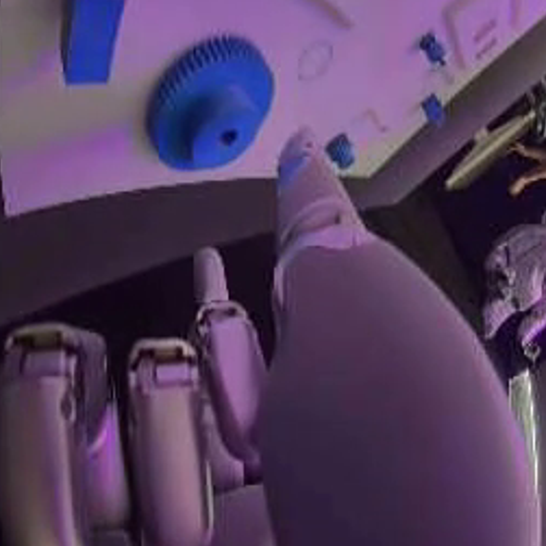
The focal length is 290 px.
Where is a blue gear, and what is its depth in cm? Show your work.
Pixel: (216, 98)
Endpoints: (175, 165), (245, 40)
Apparent size = sqrt((245 - 175)^2 + (165 - 40)^2) = 143 px
Real size: about 5.4 cm
Distance = focal length * real size / apparent size = 290 * 5.4 / 143 = 11.0 cm
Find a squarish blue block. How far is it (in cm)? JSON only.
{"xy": [85, 29], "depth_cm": 4.5}
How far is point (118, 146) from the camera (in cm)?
11.2
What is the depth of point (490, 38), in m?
0.180
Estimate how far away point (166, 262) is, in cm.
25.1
